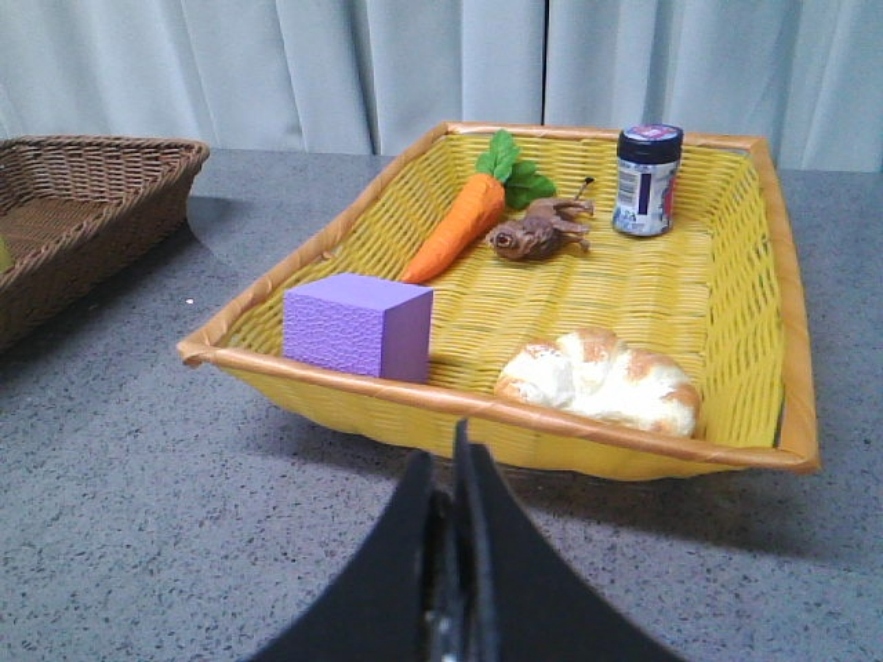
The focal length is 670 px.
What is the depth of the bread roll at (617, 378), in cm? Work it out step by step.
Real size: about 8.8 cm
Edge pixels: (516, 355), (698, 397)
Apparent size = sqrt((698 - 516)^2 + (397 - 355)^2) = 187 px
Depth = focal length * real size / apparent size = 670 * 8.8 / 187 = 31.5 cm
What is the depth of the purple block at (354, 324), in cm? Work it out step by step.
Real size: about 8.1 cm
Edge pixels: (282, 315), (430, 334)
Apparent size = sqrt((430 - 282)^2 + (334 - 315)^2) = 149 px
Depth = focal length * real size / apparent size = 670 * 8.1 / 149 = 36.4 cm
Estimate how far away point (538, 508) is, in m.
0.335
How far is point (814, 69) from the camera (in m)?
0.631
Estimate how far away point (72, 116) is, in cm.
83.6
